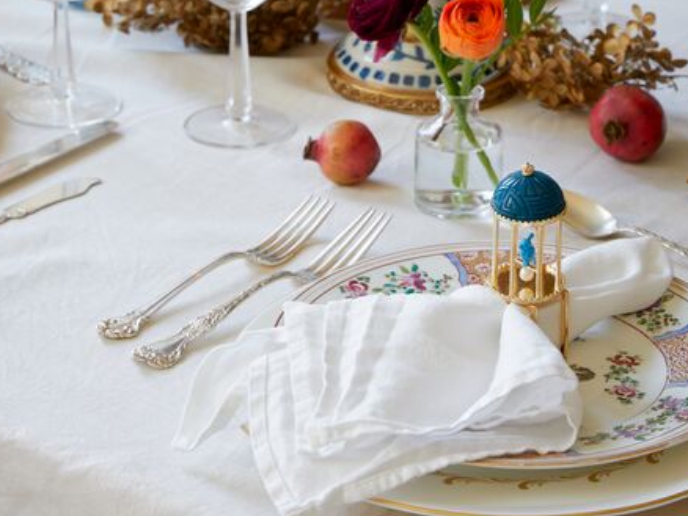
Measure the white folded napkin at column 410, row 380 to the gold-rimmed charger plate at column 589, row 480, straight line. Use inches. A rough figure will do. The actual distance between the white folded napkin at column 410, row 380 and the gold-rimmed charger plate at column 589, row 480 is close to 4in.
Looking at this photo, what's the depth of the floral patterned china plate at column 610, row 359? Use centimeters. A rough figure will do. From the viewpoint of this photo, the floral patterned china plate at column 610, row 359 is 130cm away.
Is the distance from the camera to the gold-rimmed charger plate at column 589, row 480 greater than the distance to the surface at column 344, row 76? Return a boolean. false
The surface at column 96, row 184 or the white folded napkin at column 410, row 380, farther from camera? Of the surface at column 96, row 184 and the white folded napkin at column 410, row 380, the more remote from the camera is the surface at column 96, row 184.
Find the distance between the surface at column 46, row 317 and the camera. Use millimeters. The estimated depth of the surface at column 46, row 317 from the camera is 1372mm.
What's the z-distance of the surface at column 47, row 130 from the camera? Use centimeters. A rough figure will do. The surface at column 47, row 130 is at a depth of 159cm.
